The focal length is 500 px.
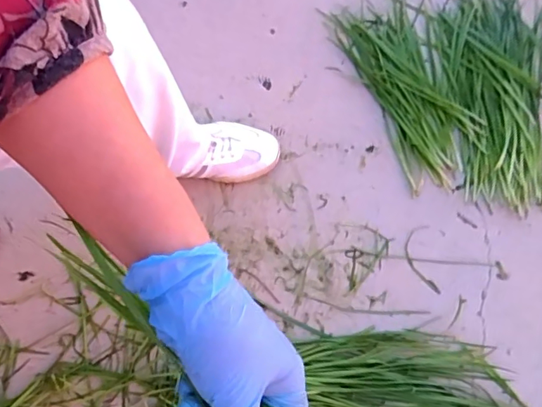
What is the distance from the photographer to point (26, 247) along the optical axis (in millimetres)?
734

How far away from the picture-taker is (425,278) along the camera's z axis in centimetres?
77.1

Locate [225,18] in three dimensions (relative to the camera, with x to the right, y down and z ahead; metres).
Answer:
(-0.087, -0.333, 0.938)

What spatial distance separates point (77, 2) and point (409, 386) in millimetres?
630

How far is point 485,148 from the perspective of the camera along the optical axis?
832 mm

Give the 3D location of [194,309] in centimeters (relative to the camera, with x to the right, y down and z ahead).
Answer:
(-3.8, 5.3, 24.3)

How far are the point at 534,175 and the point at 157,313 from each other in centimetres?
73.3

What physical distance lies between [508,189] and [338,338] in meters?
0.349

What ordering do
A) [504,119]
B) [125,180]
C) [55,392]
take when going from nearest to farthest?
[125,180] < [55,392] < [504,119]

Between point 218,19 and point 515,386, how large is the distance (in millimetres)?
758

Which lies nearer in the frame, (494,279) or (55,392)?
(55,392)

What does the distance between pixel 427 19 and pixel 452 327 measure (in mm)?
538

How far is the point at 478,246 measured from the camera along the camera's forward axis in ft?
2.591

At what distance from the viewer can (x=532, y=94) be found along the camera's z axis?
86.7cm

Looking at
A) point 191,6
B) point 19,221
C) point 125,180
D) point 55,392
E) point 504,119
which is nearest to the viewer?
point 125,180

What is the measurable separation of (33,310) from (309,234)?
1.409 feet

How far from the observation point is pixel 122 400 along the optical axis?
66.6cm

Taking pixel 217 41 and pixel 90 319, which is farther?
pixel 217 41

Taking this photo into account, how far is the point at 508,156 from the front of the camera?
829mm

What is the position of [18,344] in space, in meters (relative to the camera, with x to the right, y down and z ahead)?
(-0.367, 0.204, 0.682)

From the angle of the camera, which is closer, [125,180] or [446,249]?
[125,180]

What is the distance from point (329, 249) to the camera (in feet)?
2.530

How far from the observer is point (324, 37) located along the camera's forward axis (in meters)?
0.930
